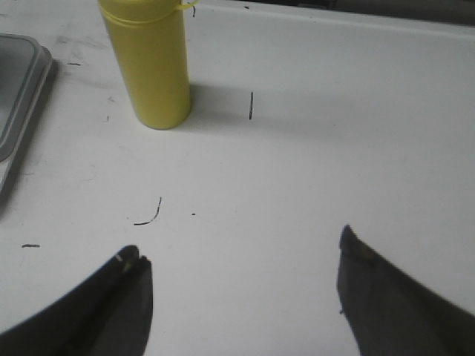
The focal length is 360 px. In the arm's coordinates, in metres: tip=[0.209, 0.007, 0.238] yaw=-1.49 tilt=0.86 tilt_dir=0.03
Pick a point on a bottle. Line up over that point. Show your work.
Bottle: pixel (145, 29)
Where the gripper would land: (231, 332)
Gap right in the picture ≈ -0.064 m
Gap up in the picture ≈ 0.196 m
Picture right, in the arm's axes = (cos(yaw), sin(yaw)) = (cos(-1.49), sin(-1.49)) = (0.081, -0.997)
Picture up, in the arm's axes = (-sin(yaw), cos(yaw)) = (0.997, 0.081)
Move = gap right × picture right + gap up × picture up = -0.064 × (0.081, -0.997) + 0.196 × (0.997, 0.081) = (0.190, 0.080) m
New position = tip + move = (0.209, 0.007) + (0.190, 0.080) = (0.399, 0.087) m
Distance to move = √(0.190² + 0.080²) = 0.206 m
Lined up already (within 0.02 m)? 0.206 ≥ 0.02, so no
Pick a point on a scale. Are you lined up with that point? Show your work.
Scale: pixel (25, 61)
Where the gripper would land: (231, 332)
Gap right in the picture ≈ -0.208 m
Gap up in the picture ≈ 0.253 m
Picture right, in the arm's axes = (cos(yaw), sin(yaw)) = (cos(-1.49), sin(-1.49)) = (0.081, -0.997)
Picture up, in the arm's axes = (-sin(yaw), cos(yaw)) = (0.997, 0.081)
Move = gap right × picture right + gap up × picture up = -0.208 × (0.081, -0.997) + 0.253 × (0.997, 0.081) = (0.235, 0.228) m
New position = tip + move = (0.209, 0.007) + (0.235, 0.228) = (0.444, 0.235) m
Distance to move = √(0.235² + 0.228²) = 0.327 m
Lined up (within 0.02 m)? 0.327 ≥ 0.02, so no
